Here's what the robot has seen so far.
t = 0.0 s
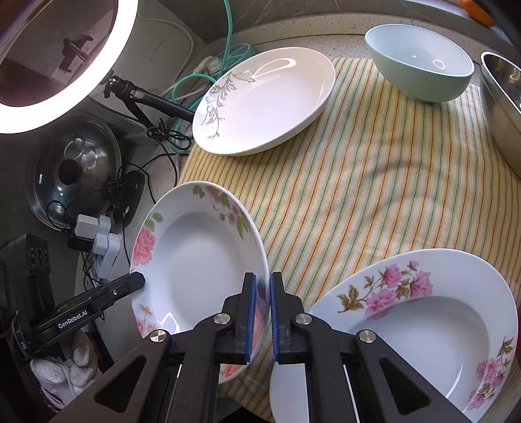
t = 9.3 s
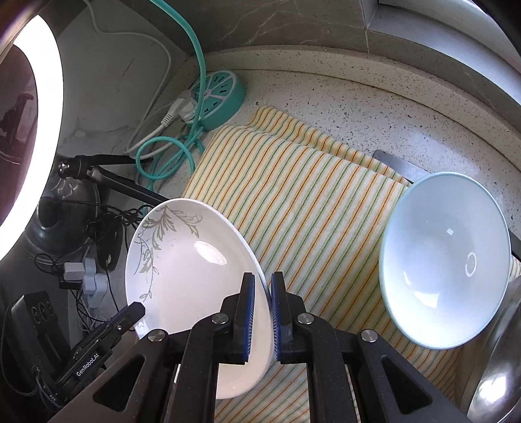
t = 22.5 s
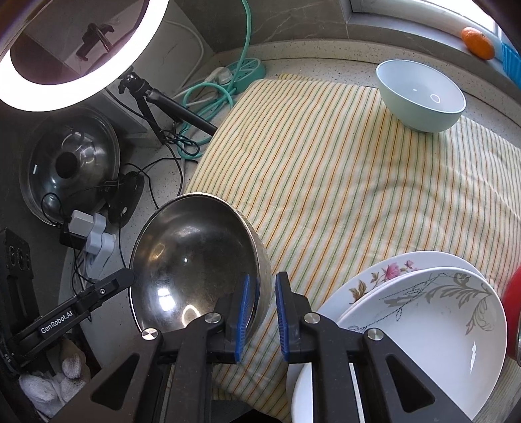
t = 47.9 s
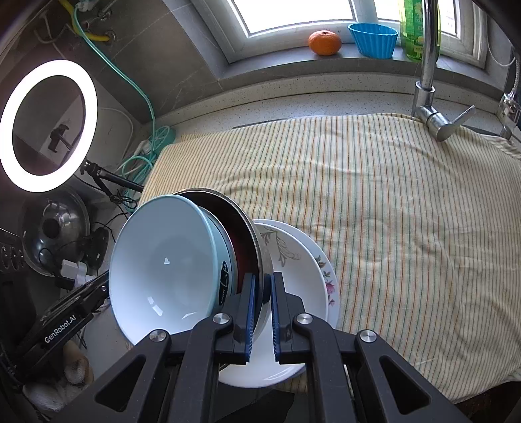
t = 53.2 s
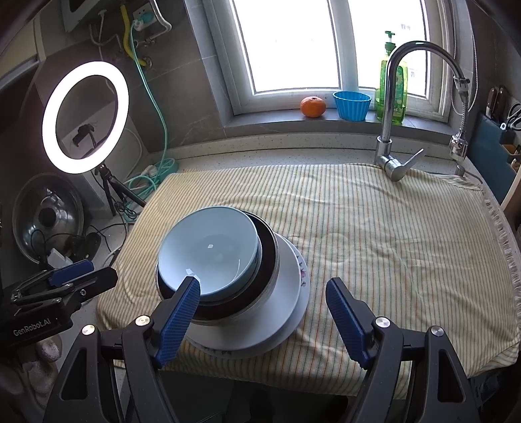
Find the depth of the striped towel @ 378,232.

30.6 centimetres

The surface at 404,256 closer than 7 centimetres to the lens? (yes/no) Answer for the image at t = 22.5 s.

no

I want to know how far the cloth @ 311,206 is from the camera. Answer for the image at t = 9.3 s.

18.1 centimetres

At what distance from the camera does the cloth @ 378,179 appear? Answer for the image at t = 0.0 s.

14.4 centimetres

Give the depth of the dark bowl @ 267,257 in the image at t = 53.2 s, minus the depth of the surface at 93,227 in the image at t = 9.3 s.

-18.0 centimetres

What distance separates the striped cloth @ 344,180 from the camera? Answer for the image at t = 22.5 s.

19.2 centimetres

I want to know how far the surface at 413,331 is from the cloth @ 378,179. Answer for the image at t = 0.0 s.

11.9 centimetres

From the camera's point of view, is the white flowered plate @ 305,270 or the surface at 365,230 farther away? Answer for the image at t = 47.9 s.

the surface at 365,230

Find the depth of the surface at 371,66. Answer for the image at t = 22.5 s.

28.5 centimetres

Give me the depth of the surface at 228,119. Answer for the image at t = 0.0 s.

24.9 centimetres

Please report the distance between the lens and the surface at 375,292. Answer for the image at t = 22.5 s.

10.4 centimetres

